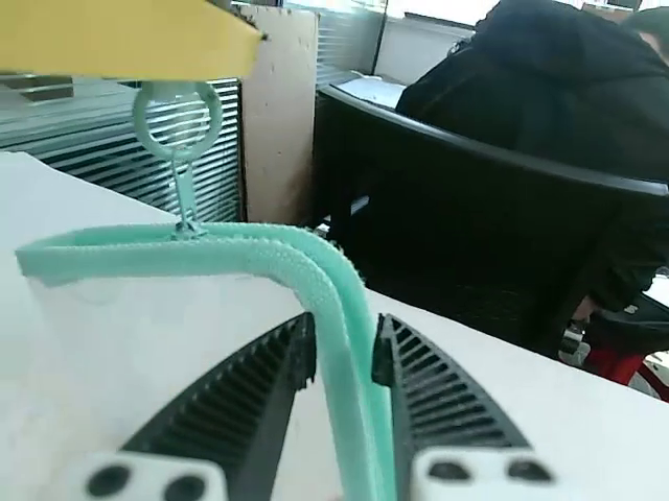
Which has the larger distance to the camera, the surface at (558, 241) or the surface at (517, 48)? the surface at (517, 48)
Determine whether the surface at (373, 450) is positioned at a distance of less than 12 centimeters from the camera. (yes/no) no
Could you estimate how far the surface at (247, 459) is from the camera? Answer in centimetres. A rough figure will do. 8 centimeters
